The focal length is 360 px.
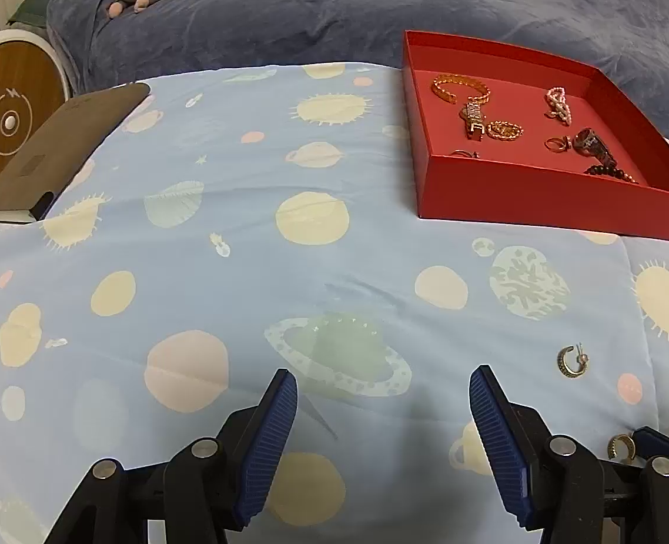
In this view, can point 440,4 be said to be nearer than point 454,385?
No

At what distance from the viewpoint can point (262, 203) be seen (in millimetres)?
232

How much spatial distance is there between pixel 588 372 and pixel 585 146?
21.8 centimetres

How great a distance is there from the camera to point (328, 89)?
0.324m

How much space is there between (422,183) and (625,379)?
0.166 metres

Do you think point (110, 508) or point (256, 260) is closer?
point (110, 508)

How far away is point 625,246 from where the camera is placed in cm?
20.3

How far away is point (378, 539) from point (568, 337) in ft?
0.472

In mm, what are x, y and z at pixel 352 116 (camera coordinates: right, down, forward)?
(12, -133, 293)

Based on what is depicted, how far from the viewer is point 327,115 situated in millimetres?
294

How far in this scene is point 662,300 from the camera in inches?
6.92

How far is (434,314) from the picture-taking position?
0.182 meters

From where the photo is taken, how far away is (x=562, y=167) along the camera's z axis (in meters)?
0.254

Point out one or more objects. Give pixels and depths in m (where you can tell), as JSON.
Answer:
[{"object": "dark flat case", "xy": [60, 156]}, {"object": "red box", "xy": [548, 197], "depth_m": 0.192}]

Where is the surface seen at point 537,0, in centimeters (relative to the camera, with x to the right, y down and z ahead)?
(51.1, -75.3, 66.6)

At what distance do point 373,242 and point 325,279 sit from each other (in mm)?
37

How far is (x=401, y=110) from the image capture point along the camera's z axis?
29.9 centimetres

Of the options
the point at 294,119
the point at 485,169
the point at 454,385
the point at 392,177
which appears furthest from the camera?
the point at 294,119
